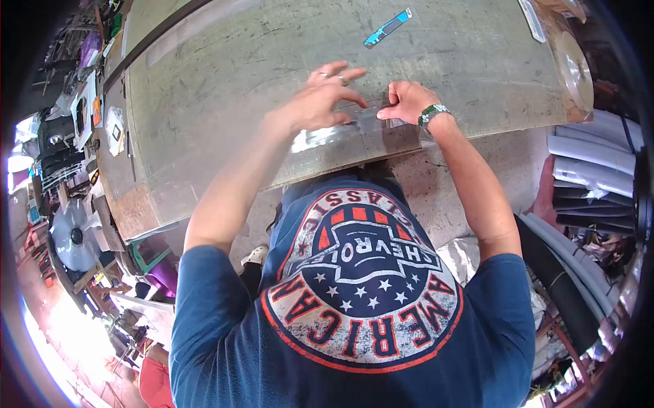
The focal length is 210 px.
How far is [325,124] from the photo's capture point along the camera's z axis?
0.31 metres

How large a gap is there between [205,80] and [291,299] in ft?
1.63

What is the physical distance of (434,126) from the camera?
0.29 meters

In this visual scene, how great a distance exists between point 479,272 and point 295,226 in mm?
301

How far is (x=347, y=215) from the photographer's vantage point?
0.28 m

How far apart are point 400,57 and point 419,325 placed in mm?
475

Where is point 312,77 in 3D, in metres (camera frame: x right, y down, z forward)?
(-0.032, -0.214, 0.317)

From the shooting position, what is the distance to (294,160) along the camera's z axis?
434mm

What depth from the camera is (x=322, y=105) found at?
0.953 ft

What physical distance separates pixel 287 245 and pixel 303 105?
8.38 inches

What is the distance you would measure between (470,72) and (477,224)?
14.81 inches

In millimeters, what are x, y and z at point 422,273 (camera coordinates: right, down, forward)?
(102, 80, 208)

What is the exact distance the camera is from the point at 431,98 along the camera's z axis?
303mm

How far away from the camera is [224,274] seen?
0.24 m

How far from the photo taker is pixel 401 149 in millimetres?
425

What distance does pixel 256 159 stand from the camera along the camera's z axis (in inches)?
10.88

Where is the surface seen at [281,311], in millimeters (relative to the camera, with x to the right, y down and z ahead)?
(-48, 106, 177)
